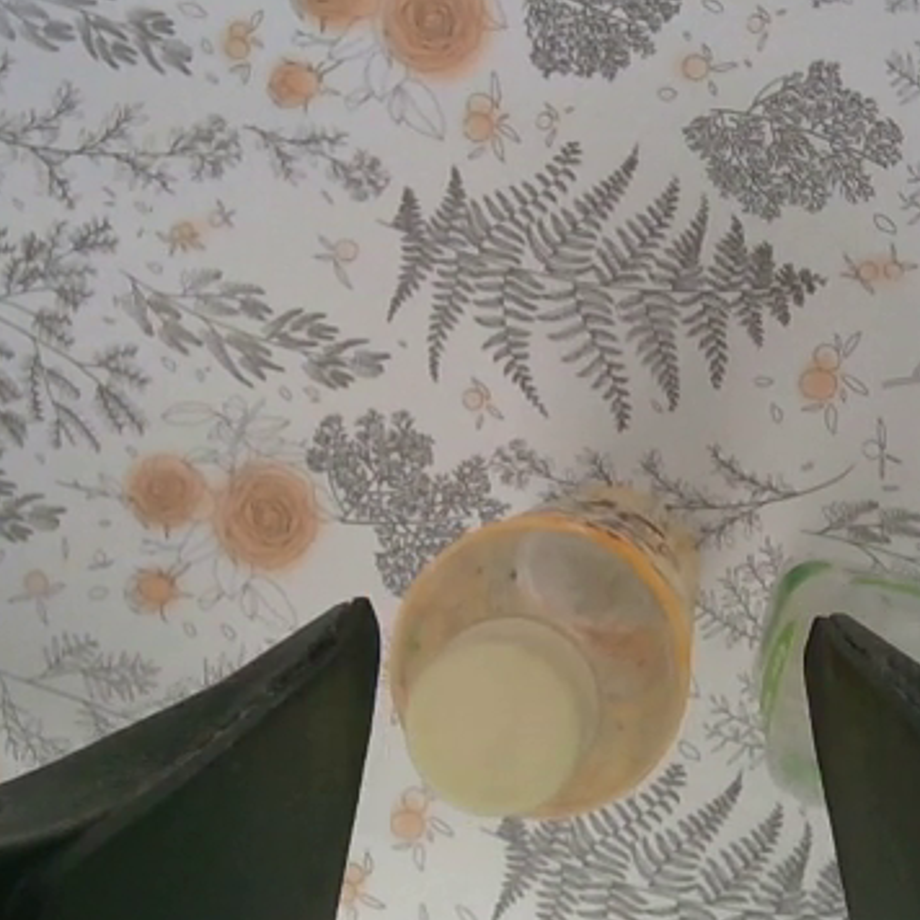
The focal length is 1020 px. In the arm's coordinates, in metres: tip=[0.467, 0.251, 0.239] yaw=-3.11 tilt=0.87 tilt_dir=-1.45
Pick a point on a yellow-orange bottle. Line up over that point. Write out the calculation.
Yellow-orange bottle: at (538, 670)
Going straight down, the gripper lands at: (614, 601)
Offset right in the picture ≈ -0.010 m
Offset up in the picture ≈ -0.010 m
Picture right, in the arm's axes = (cos(yaw), sin(yaw)) = (cos(-3.11), sin(-3.11)) = (-1.000, -0.032)
Picture up, in the arm's axes = (-sin(yaw), cos(yaw)) = (0.032, -1.000)
Move = offset right · picture right + offset up · picture up = -0.010 · (-1.000, -0.032) + (-0.010) · (0.032, -1.000) = (0.010, 0.010) m
Target = tip + move = (0.467, 0.251) + (0.010, 0.010) = (0.477, 0.261) m
Distance to move = √(0.010² + 0.010²) = 0.014 m
Lined up before moving (within 0.02 m)? 0.014 < 0.02, so yes
